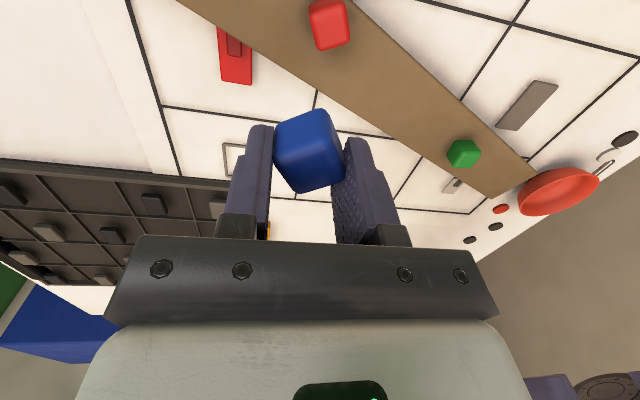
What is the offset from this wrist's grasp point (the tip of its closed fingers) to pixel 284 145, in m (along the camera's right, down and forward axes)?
(-0.007, -0.003, -0.026)

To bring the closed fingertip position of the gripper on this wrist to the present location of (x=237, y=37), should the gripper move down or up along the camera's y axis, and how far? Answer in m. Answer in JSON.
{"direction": "up", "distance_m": 0.116}

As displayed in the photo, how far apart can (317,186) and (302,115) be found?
0.107 feet

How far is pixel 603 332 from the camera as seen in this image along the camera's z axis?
1454 millimetres

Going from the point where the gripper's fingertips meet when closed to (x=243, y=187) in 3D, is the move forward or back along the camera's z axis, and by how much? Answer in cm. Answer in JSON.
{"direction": "back", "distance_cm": 4.4}

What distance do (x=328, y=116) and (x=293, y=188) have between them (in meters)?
0.04

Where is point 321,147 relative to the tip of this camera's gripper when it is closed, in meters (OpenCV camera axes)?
(0.008, -0.001, -0.031)

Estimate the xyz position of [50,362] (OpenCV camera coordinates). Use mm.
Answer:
(-1555, 938, 1444)

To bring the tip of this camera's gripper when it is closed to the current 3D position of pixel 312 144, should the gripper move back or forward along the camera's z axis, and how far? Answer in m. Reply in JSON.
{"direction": "back", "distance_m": 0.030}

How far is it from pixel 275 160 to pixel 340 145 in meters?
0.03

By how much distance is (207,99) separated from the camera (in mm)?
285

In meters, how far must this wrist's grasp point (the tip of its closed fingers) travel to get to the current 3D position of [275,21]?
0.15

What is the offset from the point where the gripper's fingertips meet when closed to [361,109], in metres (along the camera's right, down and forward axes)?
(0.052, -0.078, 0.143)

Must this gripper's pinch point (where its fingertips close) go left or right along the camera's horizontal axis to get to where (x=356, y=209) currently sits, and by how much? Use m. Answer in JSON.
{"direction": "right", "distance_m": 0.021}

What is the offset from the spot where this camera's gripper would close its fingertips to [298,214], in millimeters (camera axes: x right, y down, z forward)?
(-33, 47, 338)

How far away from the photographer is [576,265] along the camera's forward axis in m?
1.61

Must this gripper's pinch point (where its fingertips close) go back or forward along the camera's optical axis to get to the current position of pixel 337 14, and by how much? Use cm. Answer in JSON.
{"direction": "forward", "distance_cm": 4.9}

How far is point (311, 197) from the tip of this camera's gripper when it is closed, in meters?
0.30

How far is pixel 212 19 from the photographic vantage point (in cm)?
19.8

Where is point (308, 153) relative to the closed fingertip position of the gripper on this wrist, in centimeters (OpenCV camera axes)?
(0.3, 0.1, -2.9)
